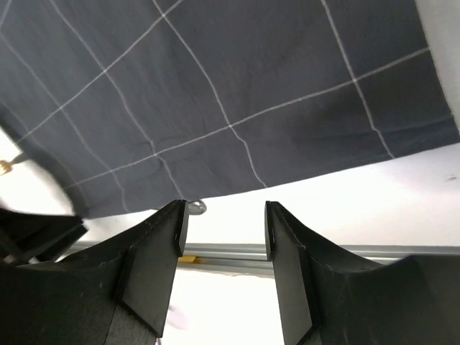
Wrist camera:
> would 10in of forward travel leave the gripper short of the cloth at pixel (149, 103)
no
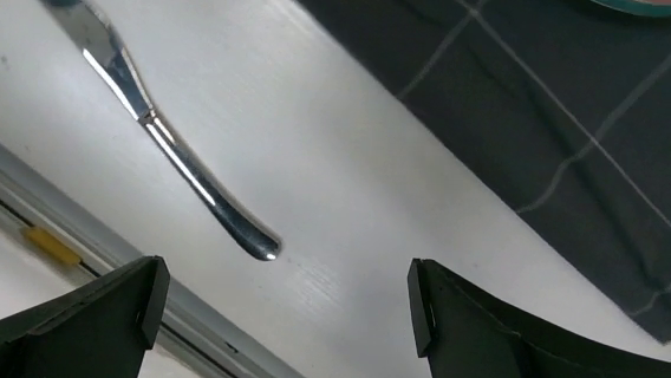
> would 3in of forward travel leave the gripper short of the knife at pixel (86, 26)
yes
